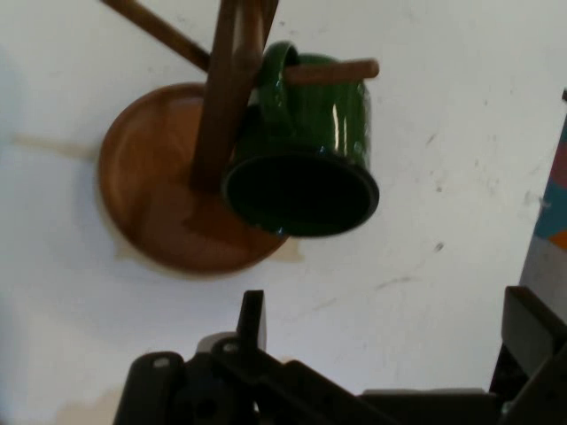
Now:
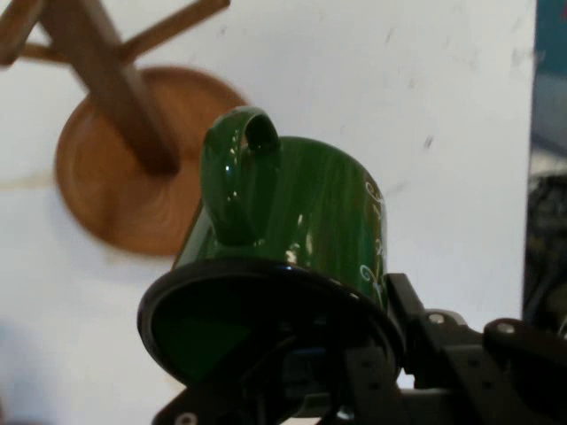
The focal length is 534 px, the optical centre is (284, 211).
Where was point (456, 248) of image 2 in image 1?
[442, 347]
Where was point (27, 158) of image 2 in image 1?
[70, 128]
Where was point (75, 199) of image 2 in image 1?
[111, 186]
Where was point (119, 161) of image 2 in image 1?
[162, 164]
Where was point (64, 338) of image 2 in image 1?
[53, 317]
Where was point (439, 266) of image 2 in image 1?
[424, 360]
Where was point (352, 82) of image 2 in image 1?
[389, 169]
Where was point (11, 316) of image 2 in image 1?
[5, 278]
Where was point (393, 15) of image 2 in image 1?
[437, 125]
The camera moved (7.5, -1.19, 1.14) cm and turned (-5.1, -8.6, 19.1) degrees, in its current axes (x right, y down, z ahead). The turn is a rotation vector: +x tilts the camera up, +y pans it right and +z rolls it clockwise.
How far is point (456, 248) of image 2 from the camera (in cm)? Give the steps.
Match in image 1: (442, 347)
Lens distortion: small
With the camera's turn undone = (442, 347) rotated by (5.1, 8.6, -19.1) degrees = (560, 230)
Parallax in x = 560 - 456 = 104 px
Pixels from centre = 560 - 284 = 276 px
Depth = (focal length × move right - pixels from centre × move ahead) / parallax = (534 × 7.5 - 276 × 1.14) / 104 = (4005 - 314.64) / 104 = 3690.36 / 104 = 35.5 cm
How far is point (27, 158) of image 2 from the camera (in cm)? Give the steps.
Match in image 1: (70, 128)
Lens distortion: small
With the camera's turn undone = (70, 128) rotated by (5.1, 8.6, -19.1) degrees = (133, 144)
Parallax in x = 133 - 27 = 106 px
Pixels from centre = 133 - 284 = -151 px
Depth = (focal length × move right - pixels from centre × move ahead) / parallax = (534 × 7.5 - (-151) × 1.14) / 106 = (4005 - (-172.14)) / 106 = 4177.14 / 106 = 39.4 cm
